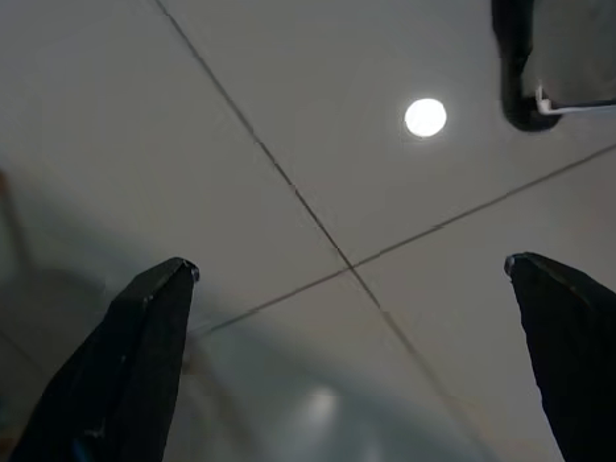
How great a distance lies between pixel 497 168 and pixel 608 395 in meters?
0.58

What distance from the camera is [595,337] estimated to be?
8.1 cm

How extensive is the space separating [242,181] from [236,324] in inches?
8.95

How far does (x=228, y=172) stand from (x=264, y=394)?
0.37m

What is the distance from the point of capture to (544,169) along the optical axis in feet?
2.02

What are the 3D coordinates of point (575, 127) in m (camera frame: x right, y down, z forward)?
(0.293, -0.114, 0.585)

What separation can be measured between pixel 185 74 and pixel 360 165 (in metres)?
0.23

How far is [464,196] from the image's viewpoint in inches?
25.24

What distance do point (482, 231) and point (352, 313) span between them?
0.677 ft

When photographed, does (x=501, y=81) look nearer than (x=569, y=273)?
No

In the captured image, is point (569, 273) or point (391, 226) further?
point (391, 226)

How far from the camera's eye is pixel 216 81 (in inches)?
23.78

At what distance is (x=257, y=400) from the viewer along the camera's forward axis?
0.85m

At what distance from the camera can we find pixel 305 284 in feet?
2.38

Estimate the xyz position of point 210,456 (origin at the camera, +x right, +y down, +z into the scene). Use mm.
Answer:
(-165, 378, 919)

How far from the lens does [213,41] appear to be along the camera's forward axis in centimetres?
58.3

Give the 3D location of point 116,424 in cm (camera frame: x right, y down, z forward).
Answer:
(-2.5, 2.5, 6.9)

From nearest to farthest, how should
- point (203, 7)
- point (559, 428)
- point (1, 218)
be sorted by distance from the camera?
point (559, 428) < point (203, 7) < point (1, 218)

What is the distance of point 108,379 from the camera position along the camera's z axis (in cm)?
7.2

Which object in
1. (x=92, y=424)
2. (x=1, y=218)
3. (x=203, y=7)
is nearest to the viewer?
(x=92, y=424)

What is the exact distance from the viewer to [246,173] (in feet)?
2.15

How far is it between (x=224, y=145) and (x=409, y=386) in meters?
0.45

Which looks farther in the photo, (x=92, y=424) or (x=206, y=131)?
(x=206, y=131)
